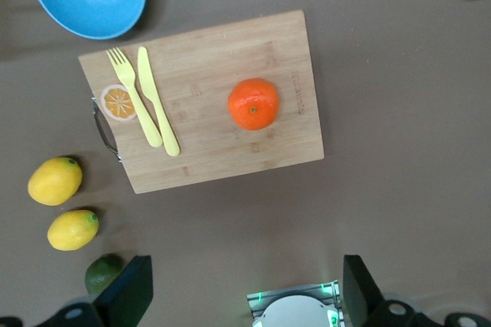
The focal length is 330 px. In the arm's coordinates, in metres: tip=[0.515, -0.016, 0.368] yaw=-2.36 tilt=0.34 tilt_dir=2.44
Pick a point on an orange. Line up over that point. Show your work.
Orange: pixel (254, 99)
Going straight down, the gripper lands at: (253, 94)
Gap right in the picture ≈ 0.000 m
Gap up in the picture ≈ -0.006 m
Picture right, in the arm's axes = (cos(yaw), sin(yaw)) = (cos(-2.36), sin(-2.36)) = (-0.710, -0.704)
Picture up, in the arm's axes = (-sin(yaw), cos(yaw)) = (0.704, -0.710)
Move = gap right × picture right + gap up × picture up = 0.000 × (-0.710, -0.704) + (-0.006) × (0.704, -0.710) = (-0.004, 0.004) m
Target = tip + move = (0.515, -0.016) + (-0.004, 0.004) = (0.511, -0.012) m
Length of the move = √((-0.004)² + 0.004²) = 0.006 m
Lined up before moving (within 0.02 m)? 0.006 < 0.02, so yes
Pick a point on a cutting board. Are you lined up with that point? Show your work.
Cutting board: pixel (198, 65)
Going straight down, the gripper lands at: (253, 94)
Gap right in the picture ≈ -0.081 m
Gap up in the picture ≈ 0.030 m
Picture right, in the arm's axes = (cos(yaw), sin(yaw)) = (cos(-2.36), sin(-2.36)) = (-0.710, -0.704)
Picture up, in the arm's axes = (-sin(yaw), cos(yaw)) = (0.704, -0.710)
Move = gap right × picture right + gap up × picture up = -0.081 × (-0.710, -0.704) + 0.030 × (0.704, -0.710) = (0.079, 0.036) m
Target = tip + move = (0.515, -0.016) + (0.079, 0.036) = (0.594, 0.020) m
Length of the move = √(0.079² + 0.036²) = 0.087 m
Lined up (within 0.02 m)? 0.087 ≥ 0.02, so no
